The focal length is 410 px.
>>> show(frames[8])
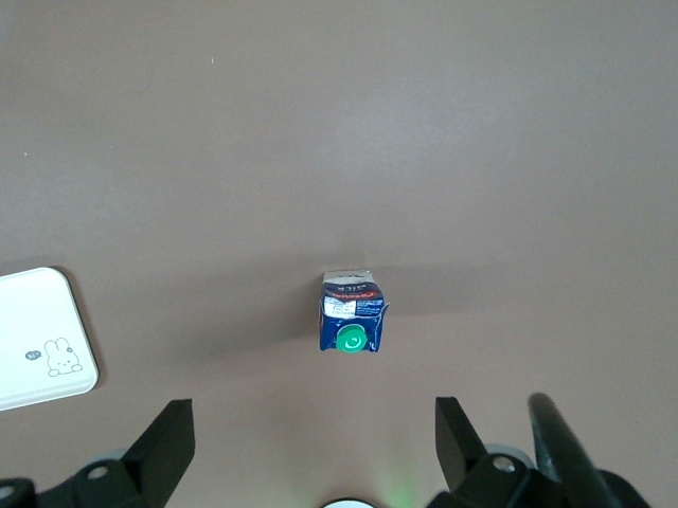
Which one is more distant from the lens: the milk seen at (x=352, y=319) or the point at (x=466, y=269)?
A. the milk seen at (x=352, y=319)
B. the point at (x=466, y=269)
B. the point at (x=466, y=269)
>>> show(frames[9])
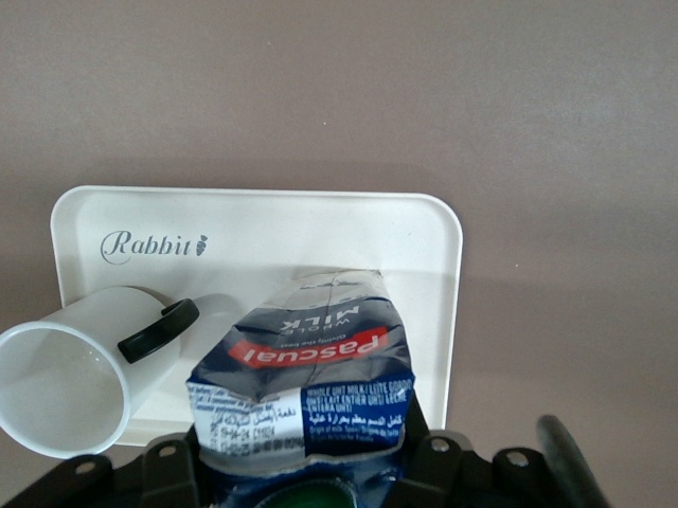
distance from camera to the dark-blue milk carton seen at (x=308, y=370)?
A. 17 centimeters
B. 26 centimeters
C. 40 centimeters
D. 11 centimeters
D. 11 centimeters
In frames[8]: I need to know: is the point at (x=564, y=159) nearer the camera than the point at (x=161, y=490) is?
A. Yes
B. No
B. No
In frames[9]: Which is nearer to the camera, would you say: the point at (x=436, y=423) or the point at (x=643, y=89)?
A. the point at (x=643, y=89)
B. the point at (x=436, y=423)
A. the point at (x=643, y=89)
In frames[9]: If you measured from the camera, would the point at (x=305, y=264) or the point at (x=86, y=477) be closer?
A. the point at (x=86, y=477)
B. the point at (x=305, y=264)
A. the point at (x=86, y=477)
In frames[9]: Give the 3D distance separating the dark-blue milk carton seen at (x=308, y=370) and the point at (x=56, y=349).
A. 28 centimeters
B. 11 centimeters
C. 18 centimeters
A. 28 centimeters
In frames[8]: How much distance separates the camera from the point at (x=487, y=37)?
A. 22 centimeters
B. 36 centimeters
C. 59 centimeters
C. 59 centimeters
